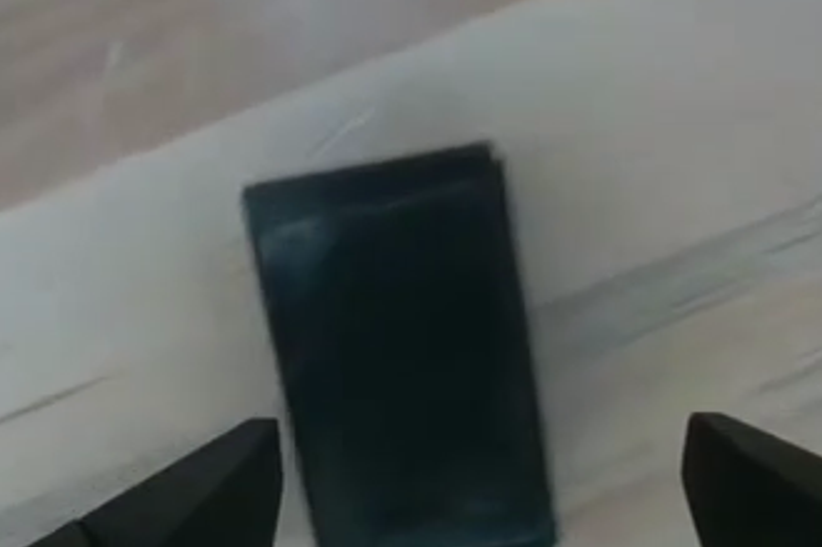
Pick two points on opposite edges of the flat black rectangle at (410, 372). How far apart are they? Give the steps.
True span ≈ 3.5 cm
Endpoints: (282, 396), (530, 350)
Span in pixels = √((530 - 282)² + (396 - 350)²) = 252 px
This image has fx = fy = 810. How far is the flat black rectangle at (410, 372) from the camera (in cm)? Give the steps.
Depth = focal length × true span / span in pixels = 810 × 3.5 / 252 = 11.2 cm
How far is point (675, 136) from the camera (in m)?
0.126
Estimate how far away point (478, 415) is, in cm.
11.5
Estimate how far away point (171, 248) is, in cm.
12.6
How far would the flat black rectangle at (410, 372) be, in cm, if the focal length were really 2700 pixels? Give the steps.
Depth = focal length × true span / span in pixels = 2700 × 3.5 / 252 = 37.5 cm
